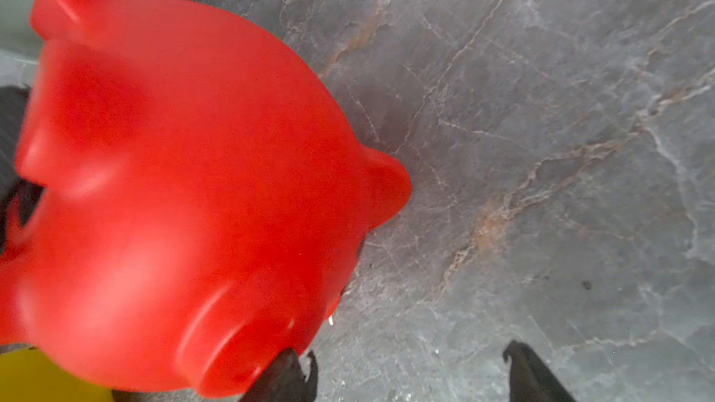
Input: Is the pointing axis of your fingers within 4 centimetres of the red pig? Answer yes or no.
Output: no
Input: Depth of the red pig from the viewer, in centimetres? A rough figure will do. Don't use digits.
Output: seven centimetres
